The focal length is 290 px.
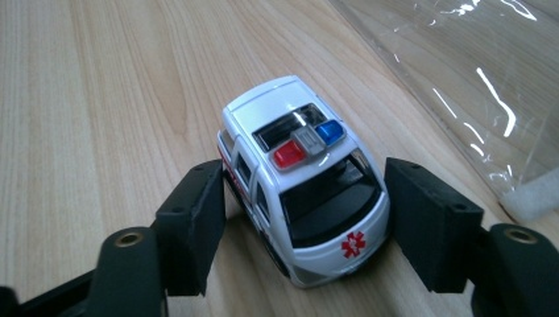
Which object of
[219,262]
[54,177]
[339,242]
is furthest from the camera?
[54,177]

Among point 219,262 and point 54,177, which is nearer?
point 219,262

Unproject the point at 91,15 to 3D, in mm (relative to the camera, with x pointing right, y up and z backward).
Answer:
(-123, 93, -186)

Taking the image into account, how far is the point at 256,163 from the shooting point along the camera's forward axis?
0.252 ft

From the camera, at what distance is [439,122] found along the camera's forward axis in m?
0.128

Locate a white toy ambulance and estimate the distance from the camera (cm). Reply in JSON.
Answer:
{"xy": [290, 132], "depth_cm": 8.0}

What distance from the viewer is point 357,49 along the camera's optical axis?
0.155 m

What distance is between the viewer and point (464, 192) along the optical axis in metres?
0.110

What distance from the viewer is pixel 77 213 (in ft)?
0.371

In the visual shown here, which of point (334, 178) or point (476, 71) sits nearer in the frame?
point (334, 178)

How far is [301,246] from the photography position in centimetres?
8.5

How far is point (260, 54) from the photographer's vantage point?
0.513ft

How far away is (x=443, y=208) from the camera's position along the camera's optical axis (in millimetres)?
64

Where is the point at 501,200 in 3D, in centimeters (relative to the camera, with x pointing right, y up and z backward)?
(8.2, -1.5, -10.5)

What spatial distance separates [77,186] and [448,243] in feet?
0.443

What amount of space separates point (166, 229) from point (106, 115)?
0.102m

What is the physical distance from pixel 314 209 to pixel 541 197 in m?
0.080

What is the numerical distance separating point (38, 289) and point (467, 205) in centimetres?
13.5
